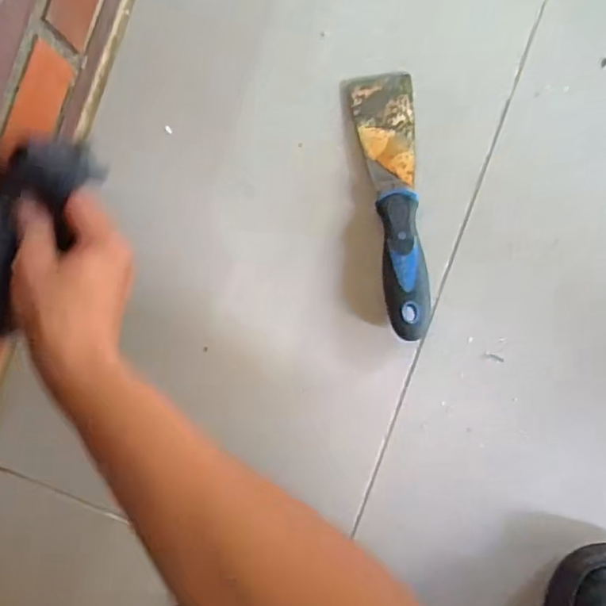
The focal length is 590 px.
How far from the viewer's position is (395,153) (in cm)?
44.4

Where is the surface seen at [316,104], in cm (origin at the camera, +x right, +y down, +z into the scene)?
(1.0, -15.4, 45.8)

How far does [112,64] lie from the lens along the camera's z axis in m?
0.470

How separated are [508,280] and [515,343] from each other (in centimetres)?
4.7

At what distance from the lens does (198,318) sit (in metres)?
0.458

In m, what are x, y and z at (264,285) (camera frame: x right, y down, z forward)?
(-0.030, -0.014, 0.460)

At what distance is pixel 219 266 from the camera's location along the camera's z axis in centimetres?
46.0

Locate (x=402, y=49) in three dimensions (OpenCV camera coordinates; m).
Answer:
(0.076, -0.192, 0.447)

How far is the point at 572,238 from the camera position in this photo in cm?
43.4

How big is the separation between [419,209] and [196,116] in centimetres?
19.2

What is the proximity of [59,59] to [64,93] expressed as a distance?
0.092 feet

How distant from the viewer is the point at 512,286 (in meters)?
0.440

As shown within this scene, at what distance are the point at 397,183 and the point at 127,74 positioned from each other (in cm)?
23.3

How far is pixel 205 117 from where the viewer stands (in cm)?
46.9

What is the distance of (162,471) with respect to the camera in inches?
11.80

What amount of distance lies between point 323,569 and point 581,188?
0.334m

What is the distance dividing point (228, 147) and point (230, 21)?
0.338 ft

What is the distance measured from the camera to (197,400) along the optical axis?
0.452 meters
